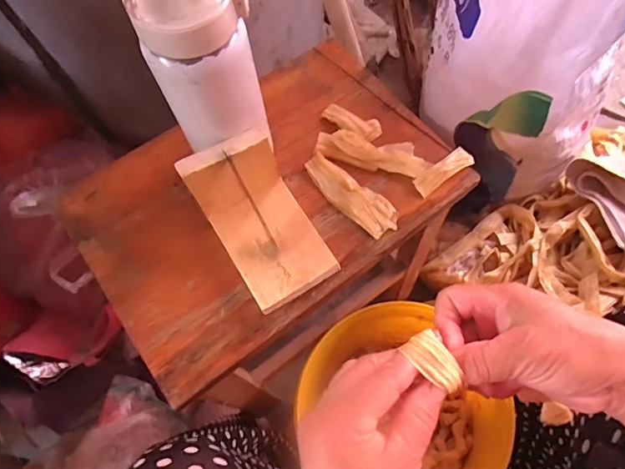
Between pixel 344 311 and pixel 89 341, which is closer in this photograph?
pixel 344 311

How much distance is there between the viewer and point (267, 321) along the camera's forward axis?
15.57 inches

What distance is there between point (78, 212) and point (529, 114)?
524mm

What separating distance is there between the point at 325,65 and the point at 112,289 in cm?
31.3

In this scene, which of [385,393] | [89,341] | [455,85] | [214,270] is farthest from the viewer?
[89,341]

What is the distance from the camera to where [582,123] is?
2.186ft

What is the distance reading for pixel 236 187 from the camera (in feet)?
1.347

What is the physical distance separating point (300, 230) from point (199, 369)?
0.468 ft

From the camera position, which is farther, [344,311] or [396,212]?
[344,311]

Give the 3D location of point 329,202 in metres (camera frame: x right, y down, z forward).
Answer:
(0.016, -0.031, 0.443)

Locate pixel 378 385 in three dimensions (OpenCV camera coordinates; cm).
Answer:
(3.6, 8.3, 25.3)

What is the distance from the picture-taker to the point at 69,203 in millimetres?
461

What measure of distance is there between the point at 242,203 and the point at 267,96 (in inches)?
5.36

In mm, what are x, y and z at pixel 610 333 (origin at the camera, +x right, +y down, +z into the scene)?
(167, 56, 248)

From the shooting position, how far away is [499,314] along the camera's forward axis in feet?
0.915

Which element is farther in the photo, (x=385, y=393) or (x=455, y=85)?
(x=455, y=85)

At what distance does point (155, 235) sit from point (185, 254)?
1.36 inches

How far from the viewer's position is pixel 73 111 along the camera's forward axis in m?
0.717

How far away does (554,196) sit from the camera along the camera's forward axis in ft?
2.589

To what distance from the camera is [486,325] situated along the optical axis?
0.287 meters

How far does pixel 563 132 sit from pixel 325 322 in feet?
1.426

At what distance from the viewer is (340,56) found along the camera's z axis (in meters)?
0.510

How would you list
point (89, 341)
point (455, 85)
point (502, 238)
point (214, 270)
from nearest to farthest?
point (214, 270)
point (455, 85)
point (89, 341)
point (502, 238)
